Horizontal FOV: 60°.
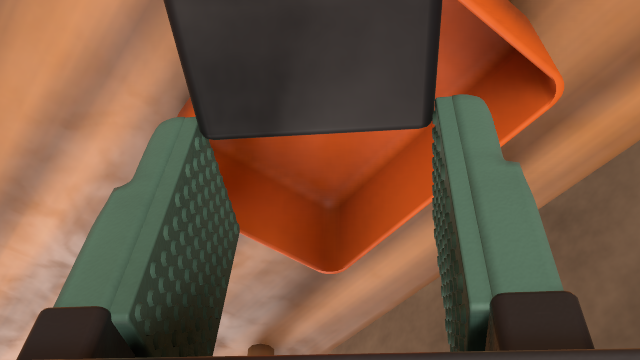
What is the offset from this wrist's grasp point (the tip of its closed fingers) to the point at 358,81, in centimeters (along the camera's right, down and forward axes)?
(0.6, -1.7, -2.3)

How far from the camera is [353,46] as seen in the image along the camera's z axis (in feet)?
0.34

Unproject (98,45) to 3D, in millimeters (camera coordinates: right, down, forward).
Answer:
(-97, -59, 244)

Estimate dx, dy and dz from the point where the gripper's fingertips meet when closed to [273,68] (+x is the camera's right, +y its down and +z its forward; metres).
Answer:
(-0.010, -0.019, -0.025)

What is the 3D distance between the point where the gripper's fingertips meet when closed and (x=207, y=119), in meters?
0.03

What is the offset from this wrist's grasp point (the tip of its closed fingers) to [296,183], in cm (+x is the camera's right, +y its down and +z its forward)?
(-1.4, 0.4, 16.2)

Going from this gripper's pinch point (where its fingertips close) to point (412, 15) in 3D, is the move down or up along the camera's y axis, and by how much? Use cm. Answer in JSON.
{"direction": "up", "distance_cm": 2.7}

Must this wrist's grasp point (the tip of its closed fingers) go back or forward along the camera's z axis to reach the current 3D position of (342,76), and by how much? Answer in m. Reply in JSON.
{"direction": "back", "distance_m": 0.024}

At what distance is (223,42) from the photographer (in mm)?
103

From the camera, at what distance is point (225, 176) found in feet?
0.87

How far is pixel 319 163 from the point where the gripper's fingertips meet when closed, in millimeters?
153

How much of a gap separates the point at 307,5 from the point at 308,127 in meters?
0.03

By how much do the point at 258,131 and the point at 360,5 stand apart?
0.112 ft

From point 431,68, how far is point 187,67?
0.153 ft

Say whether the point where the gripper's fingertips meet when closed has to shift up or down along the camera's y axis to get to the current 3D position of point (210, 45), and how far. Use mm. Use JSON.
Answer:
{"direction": "up", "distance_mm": 23}

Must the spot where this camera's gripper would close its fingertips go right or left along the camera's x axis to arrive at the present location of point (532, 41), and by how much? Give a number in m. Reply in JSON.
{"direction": "right", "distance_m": 0.075}

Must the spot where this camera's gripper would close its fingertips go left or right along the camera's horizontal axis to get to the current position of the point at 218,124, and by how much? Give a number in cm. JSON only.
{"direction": "left", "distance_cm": 2.2}

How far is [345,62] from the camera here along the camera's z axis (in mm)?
105

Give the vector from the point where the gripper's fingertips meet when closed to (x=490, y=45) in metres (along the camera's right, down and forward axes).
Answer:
(0.072, -0.056, 0.107)

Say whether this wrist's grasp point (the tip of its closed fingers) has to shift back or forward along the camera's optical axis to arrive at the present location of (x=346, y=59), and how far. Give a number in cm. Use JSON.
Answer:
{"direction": "back", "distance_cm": 2.7}
